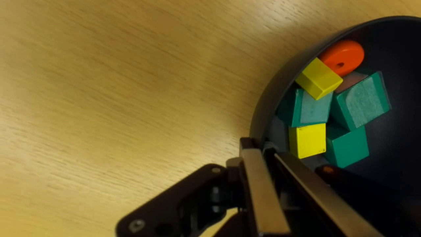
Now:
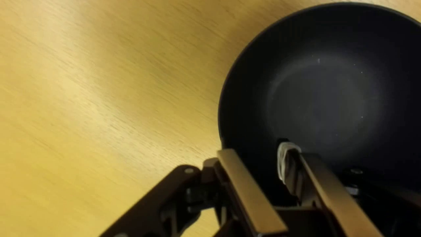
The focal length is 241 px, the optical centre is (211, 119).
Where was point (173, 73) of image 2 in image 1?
[128, 110]
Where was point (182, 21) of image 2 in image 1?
[133, 46]
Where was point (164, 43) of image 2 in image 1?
[112, 74]
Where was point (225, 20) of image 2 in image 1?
[188, 41]
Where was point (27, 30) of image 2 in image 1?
out of view
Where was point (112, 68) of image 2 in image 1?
[40, 113]
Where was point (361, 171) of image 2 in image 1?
on the gripper
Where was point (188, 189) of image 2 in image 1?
on the gripper
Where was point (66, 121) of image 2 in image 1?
out of view
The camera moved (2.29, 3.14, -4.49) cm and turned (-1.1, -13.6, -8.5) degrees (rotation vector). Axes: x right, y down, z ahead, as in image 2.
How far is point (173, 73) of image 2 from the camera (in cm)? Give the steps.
In image 1: (128, 110)
Lens distortion: small
With the camera's turn undone = (128, 110) rotated by (1.1, 13.6, 8.5) degrees = (190, 98)
Shift in y = 98 - 73 = 25 px
Pixels from centre = 98 - 119 = -21 px
Depth = (focal length * move down - pixels from centre * move ahead) / shift = (241 * 3.14 - (-21) * (-4.49)) / 25 = (756.74 - 94.29) / 25 = 662.45 / 25 = 26.5 cm
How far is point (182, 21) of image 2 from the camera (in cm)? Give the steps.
In image 1: (133, 46)
Lens distortion: small
With the camera's turn undone = (133, 46) rotated by (1.1, 13.6, 8.5) degrees = (204, 38)
Shift in x = 204 - 182 = 22 px
Pixels from centre = 204 - 211 = -7 px
Depth = (focal length * move right - pixels from centre * move ahead) / shift = (241 * 2.29 - (-7) * (-4.49)) / 22 = (551.89 - 31.43) / 22 = 520.46 / 22 = 23.7 cm
